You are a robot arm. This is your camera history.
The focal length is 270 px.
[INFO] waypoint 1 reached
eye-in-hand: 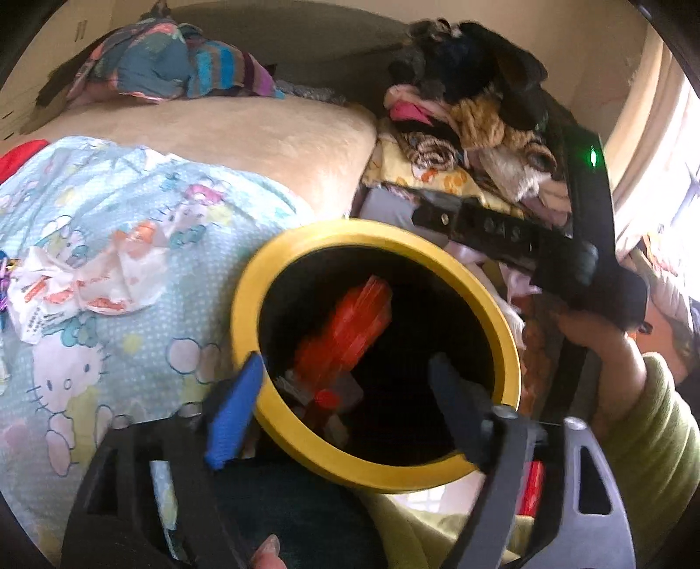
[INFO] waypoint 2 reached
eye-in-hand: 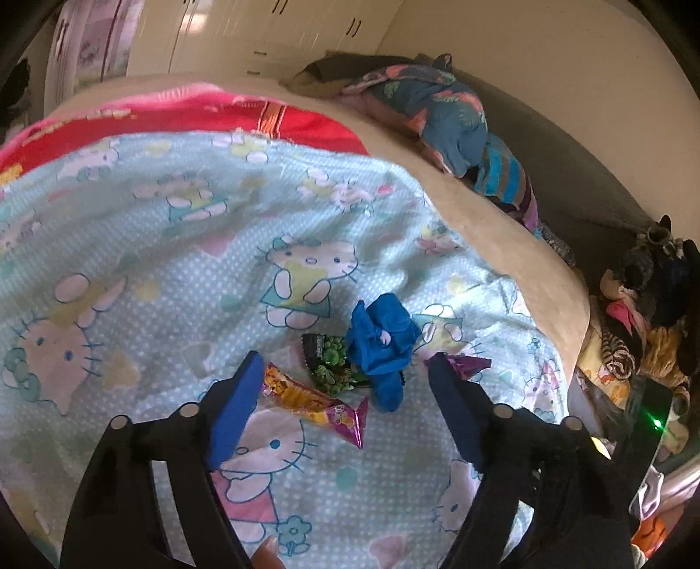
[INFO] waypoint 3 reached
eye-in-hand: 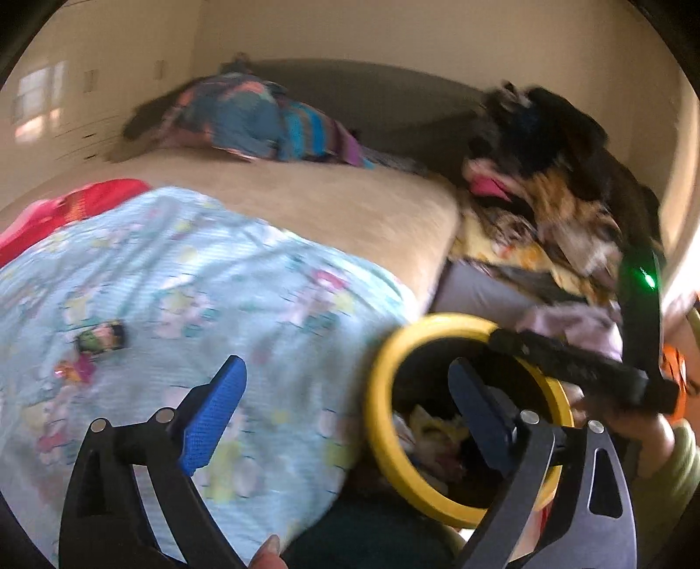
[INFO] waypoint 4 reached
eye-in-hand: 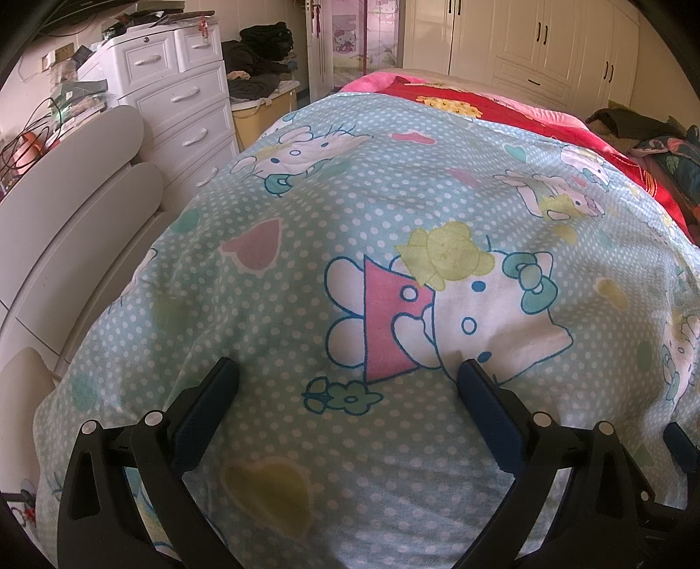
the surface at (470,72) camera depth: 1557mm.
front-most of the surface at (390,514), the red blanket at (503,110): The surface at (390,514).
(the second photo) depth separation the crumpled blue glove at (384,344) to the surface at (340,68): 835mm.
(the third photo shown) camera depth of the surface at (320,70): 1314mm.
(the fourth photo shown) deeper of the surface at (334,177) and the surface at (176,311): The surface at (334,177).
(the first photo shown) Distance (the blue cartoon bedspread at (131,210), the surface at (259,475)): 288mm.
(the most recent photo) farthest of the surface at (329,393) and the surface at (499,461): The surface at (329,393).
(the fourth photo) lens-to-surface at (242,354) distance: 102mm.
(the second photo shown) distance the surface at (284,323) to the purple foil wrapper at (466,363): 166mm.
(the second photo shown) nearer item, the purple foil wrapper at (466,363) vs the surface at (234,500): The surface at (234,500).
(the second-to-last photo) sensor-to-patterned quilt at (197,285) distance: 311mm.
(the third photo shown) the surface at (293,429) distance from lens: 200mm.
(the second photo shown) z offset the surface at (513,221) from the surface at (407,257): 566mm.
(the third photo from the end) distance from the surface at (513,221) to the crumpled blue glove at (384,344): 976mm.
